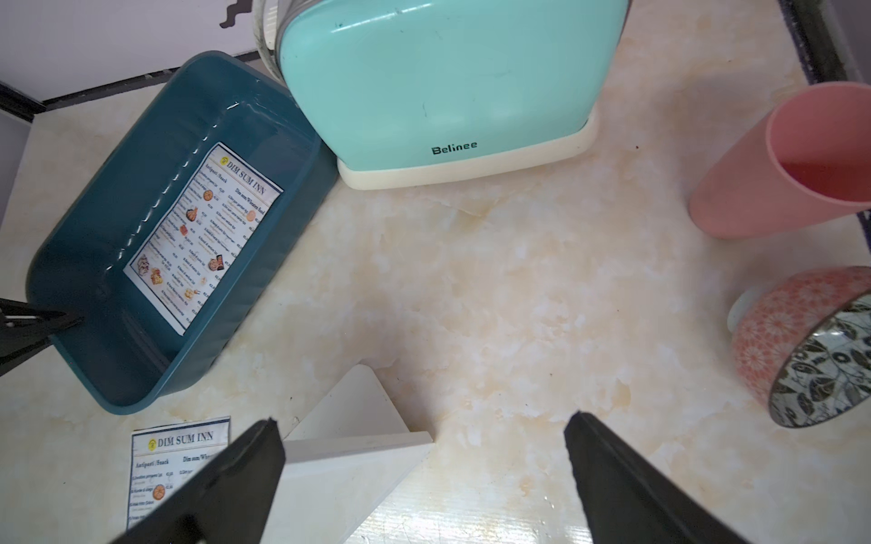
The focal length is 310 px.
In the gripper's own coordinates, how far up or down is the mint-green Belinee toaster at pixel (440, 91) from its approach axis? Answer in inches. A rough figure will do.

4 inches up

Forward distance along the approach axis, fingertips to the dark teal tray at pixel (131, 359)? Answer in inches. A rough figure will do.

8 inches

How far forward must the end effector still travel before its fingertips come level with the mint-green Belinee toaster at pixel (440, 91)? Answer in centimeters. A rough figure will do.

20 centimeters

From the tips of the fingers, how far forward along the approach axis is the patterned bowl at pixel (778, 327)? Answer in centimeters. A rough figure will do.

10 centimeters

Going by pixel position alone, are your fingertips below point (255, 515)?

no

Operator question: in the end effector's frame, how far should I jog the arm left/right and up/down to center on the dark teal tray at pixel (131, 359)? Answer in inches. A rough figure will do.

14 inches left; 7 inches down

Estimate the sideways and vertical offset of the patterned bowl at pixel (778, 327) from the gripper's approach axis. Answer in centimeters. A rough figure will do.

23 centimeters right; 4 centimeters down

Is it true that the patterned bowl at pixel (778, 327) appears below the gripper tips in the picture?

no

